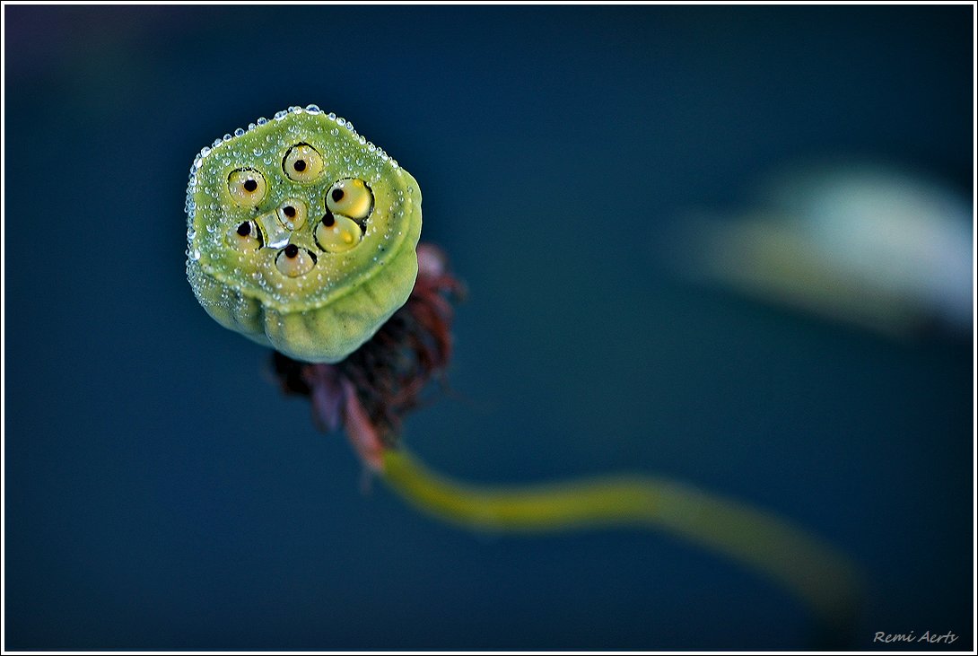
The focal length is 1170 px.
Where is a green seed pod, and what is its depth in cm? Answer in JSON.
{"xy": [301, 233], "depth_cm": 17.5}
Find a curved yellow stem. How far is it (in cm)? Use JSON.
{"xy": [644, 511], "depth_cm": 26.6}
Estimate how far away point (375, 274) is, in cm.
17.1
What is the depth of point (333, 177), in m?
0.177
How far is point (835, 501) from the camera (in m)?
0.321
